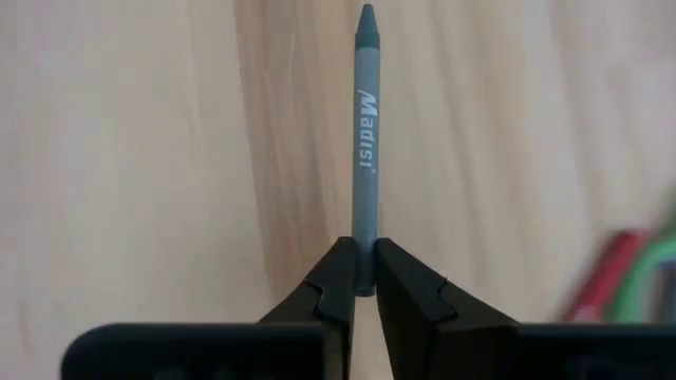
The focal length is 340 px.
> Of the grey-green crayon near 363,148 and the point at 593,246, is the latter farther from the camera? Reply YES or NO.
YES
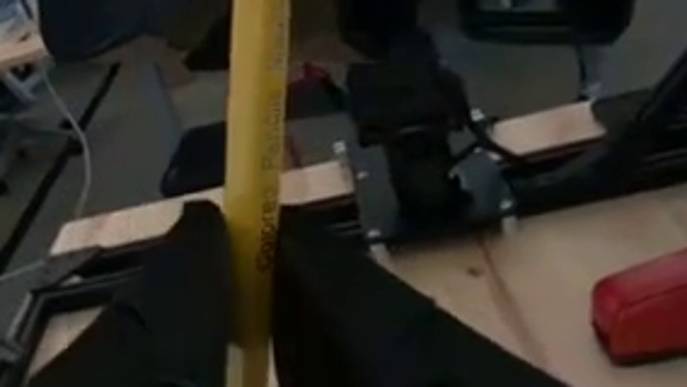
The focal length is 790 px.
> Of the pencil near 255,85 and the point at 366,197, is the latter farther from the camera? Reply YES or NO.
YES
